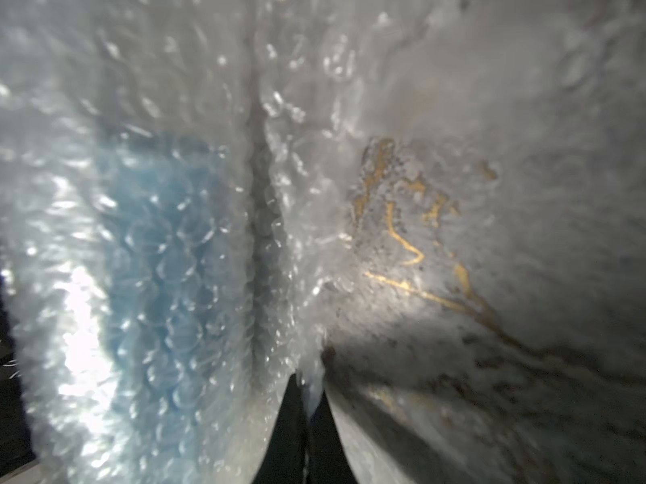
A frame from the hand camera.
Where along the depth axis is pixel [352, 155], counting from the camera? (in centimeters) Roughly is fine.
6 centimeters or so.

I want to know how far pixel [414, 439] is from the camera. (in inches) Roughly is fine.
That's 3 inches.

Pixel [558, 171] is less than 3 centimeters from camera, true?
no

